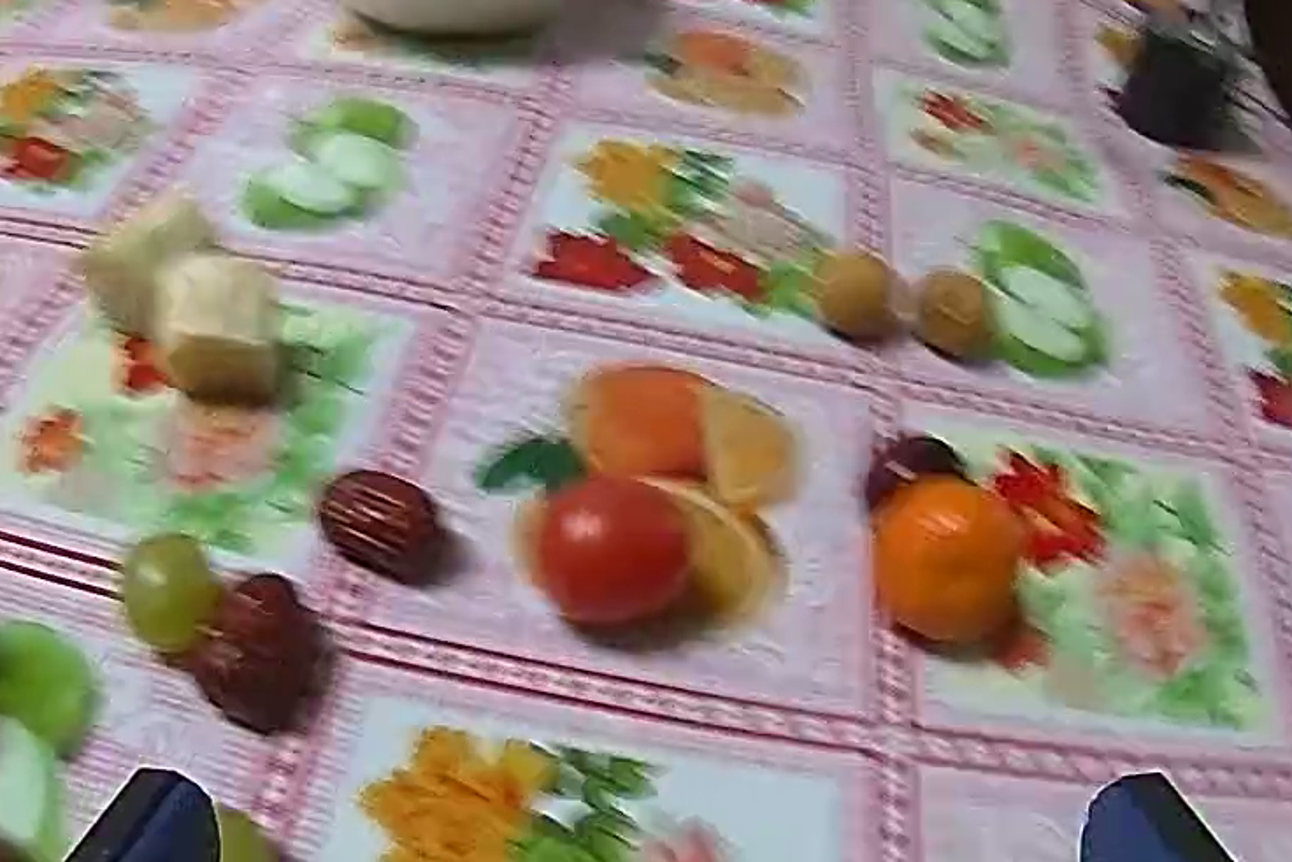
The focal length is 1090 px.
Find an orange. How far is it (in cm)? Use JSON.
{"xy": [943, 543], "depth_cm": 23.2}
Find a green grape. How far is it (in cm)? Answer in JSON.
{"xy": [162, 583], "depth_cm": 20.6}
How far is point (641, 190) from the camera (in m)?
0.364
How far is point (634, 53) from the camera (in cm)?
44.2
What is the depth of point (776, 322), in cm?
32.7
